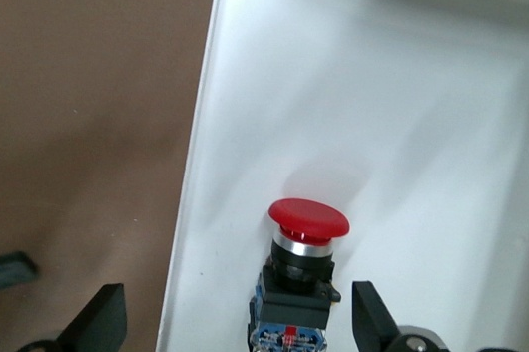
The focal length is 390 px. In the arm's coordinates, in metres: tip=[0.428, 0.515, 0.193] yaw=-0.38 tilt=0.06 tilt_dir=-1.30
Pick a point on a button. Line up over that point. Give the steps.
Button: at (302, 278)
Where the gripper would land: (239, 248)
Offset right in the image ~ 0.030 m
Offset up in the image ~ -0.001 m
Image right, in the arm's axes = (cos(yaw), sin(yaw)) = (cos(-0.38), sin(-0.38)) = (0.929, -0.371)
Image up, in the arm's axes = (-sin(yaw), cos(yaw)) = (0.371, 0.929)
Move = offset right * image right + offset up * image up = 0.030 * (0.929, -0.371) + (-0.001) * (0.371, 0.929) = (0.027, -0.012) m
Target = tip + move = (0.428, 0.515) + (0.027, -0.012) = (0.455, 0.503) m
Length of the move = sqrt(0.027**2 + (-0.012)**2) = 0.030 m
Lined up already (within 0.02 m)? 0.030 >= 0.02, so no
